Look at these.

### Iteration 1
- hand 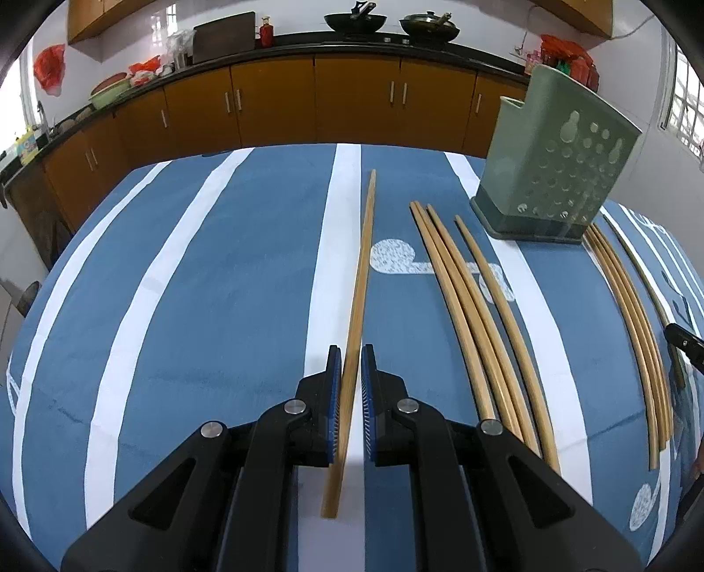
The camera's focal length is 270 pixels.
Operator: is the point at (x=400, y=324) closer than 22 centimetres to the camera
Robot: Yes
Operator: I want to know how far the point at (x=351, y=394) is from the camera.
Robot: The point at (x=351, y=394) appears at a camera distance of 11.9 centimetres.

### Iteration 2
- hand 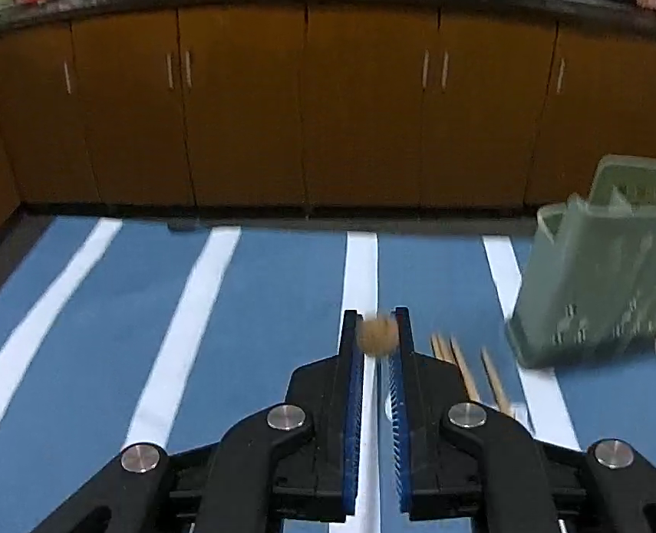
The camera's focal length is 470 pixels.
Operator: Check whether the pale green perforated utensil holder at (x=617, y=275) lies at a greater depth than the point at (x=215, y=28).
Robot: No
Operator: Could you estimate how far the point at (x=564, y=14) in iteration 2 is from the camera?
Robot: The distance from the camera to the point at (x=564, y=14) in iteration 2 is 113.6 centimetres.
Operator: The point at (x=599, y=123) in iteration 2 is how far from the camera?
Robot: Seen from the camera, the point at (x=599, y=123) in iteration 2 lies at a depth of 135.1 centimetres.
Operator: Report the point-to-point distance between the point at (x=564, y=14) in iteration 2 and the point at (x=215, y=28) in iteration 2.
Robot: In the real scene, the point at (x=564, y=14) in iteration 2 and the point at (x=215, y=28) in iteration 2 are separated by 103.4 centimetres, point to point.
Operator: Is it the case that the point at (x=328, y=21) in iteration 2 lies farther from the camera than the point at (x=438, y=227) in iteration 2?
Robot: No
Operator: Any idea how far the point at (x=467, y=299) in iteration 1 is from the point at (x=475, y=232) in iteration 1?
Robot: As the crow flies, the point at (x=467, y=299) in iteration 1 to the point at (x=475, y=232) in iteration 1 is 7.7 centimetres.
